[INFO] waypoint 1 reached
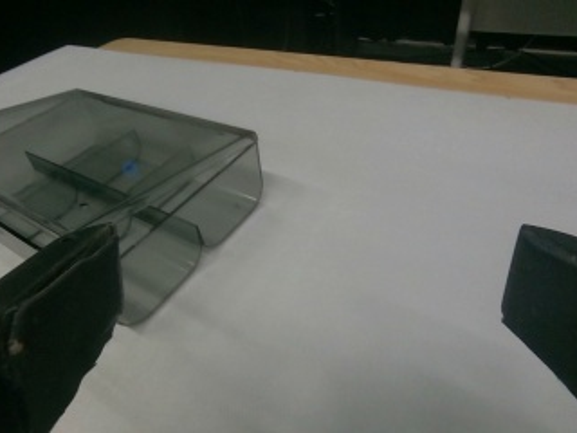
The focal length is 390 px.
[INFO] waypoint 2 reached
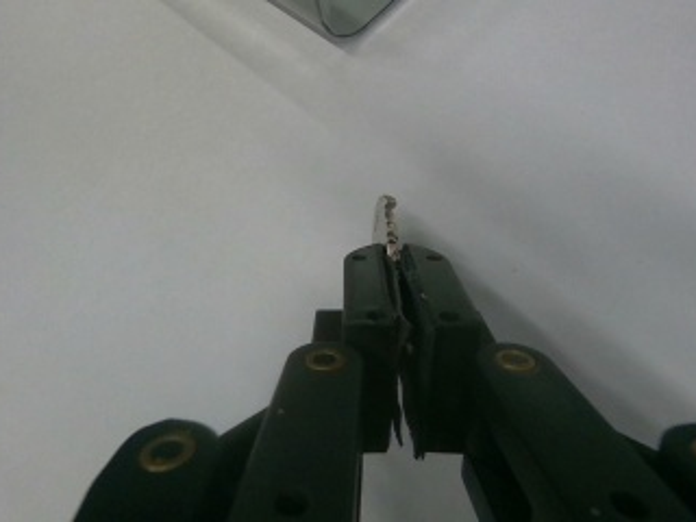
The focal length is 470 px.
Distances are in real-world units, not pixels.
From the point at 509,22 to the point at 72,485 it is 19.3 centimetres.
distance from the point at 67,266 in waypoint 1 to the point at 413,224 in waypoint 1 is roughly 20.1 centimetres
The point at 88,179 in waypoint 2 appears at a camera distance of 16.3 centimetres.
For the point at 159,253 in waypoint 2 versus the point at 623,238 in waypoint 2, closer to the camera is the point at 623,238 in waypoint 2.
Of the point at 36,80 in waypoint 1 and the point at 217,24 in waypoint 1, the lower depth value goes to the point at 36,80 in waypoint 1.
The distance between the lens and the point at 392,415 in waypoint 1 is 15.6 centimetres.
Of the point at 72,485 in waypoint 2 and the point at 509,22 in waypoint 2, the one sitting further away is the point at 509,22 in waypoint 2.
